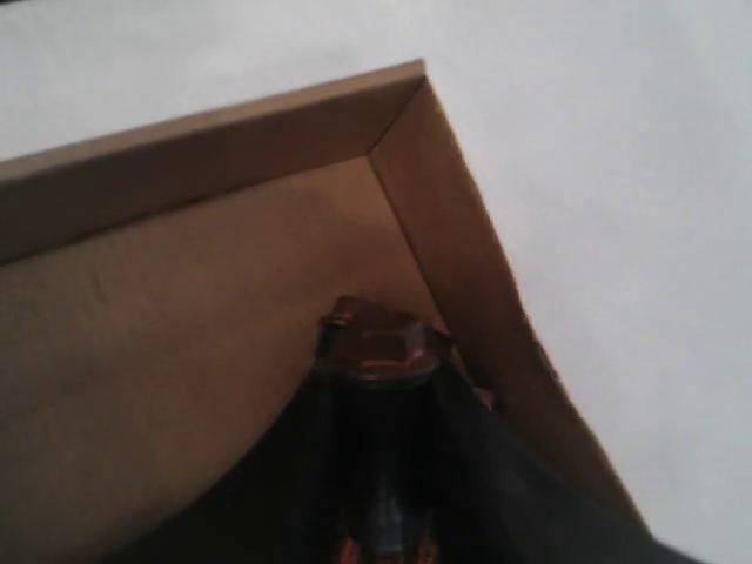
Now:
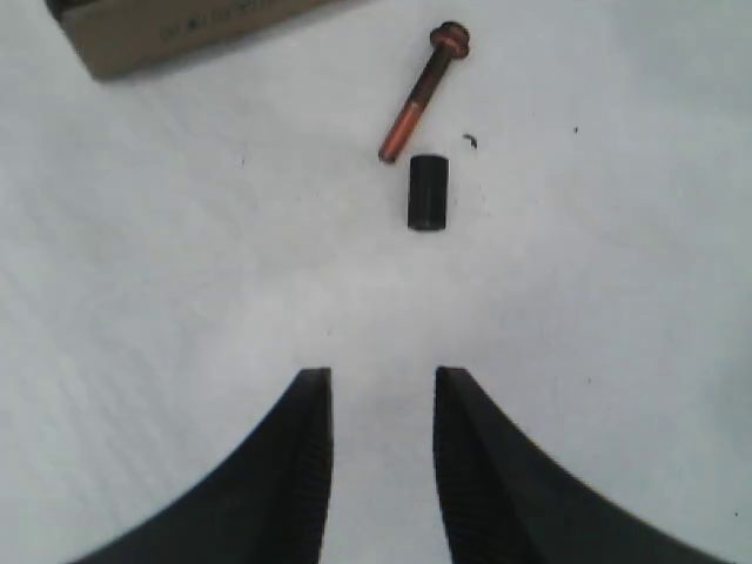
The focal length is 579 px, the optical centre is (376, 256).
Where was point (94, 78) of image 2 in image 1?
out of view
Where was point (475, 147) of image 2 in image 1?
out of view
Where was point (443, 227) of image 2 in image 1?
out of view
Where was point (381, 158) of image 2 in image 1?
out of view
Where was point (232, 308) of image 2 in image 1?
out of view
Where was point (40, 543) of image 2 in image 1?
out of view
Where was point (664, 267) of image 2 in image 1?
out of view
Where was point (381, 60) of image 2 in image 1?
out of view
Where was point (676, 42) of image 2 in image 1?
out of view
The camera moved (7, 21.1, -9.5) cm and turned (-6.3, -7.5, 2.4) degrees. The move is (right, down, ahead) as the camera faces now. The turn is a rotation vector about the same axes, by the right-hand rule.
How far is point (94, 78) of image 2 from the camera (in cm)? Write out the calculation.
Same point in image 1: out of view, so can't triangulate
Depth ≈ 23.7 cm
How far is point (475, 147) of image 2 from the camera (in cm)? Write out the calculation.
Same point in image 1: out of view, so can't triangulate
Depth ≈ 27.4 cm
